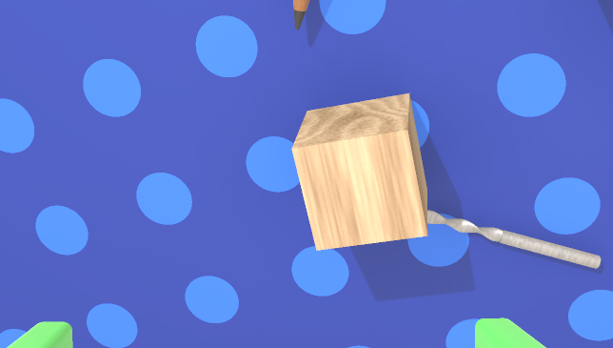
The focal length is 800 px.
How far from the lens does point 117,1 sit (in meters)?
0.220

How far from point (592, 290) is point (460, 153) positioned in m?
0.057

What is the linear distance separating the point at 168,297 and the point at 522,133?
0.395 feet

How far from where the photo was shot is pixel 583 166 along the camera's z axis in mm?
221

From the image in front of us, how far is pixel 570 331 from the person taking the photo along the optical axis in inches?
9.52

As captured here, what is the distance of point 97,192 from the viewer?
245 millimetres

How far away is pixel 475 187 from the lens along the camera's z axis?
22.8cm

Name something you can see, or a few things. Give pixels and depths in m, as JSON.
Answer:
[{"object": "cube", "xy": [362, 173], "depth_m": 0.199}]

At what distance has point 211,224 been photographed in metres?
0.244

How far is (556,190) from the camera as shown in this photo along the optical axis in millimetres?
225

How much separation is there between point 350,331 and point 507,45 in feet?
0.329

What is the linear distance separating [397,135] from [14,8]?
115 millimetres

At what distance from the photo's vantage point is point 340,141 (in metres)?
0.196

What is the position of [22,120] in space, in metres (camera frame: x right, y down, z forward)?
(-0.085, -0.016, 0.238)

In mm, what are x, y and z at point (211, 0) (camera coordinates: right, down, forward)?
(-26, -47, 216)
